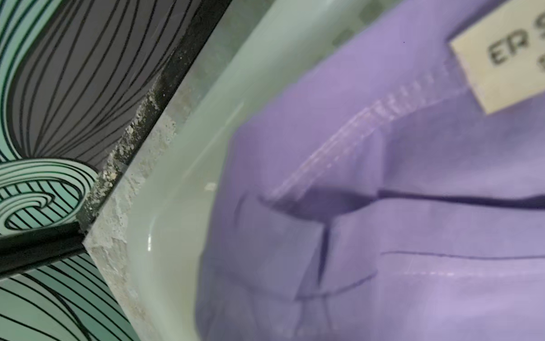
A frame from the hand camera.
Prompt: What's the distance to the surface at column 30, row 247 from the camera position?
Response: Roughly 37.9cm.

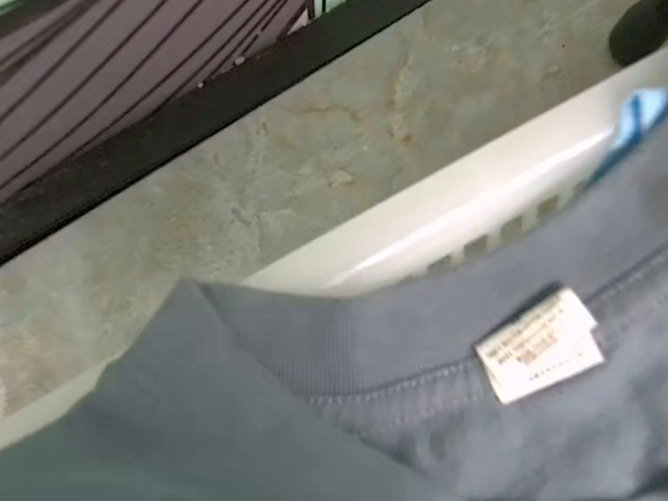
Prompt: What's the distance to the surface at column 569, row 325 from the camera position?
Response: Roughly 14.4cm.

